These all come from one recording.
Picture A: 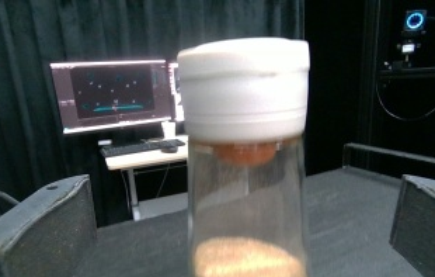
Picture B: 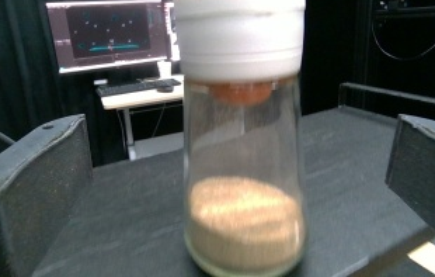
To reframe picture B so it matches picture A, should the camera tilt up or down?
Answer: up
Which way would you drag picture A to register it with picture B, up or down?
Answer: up
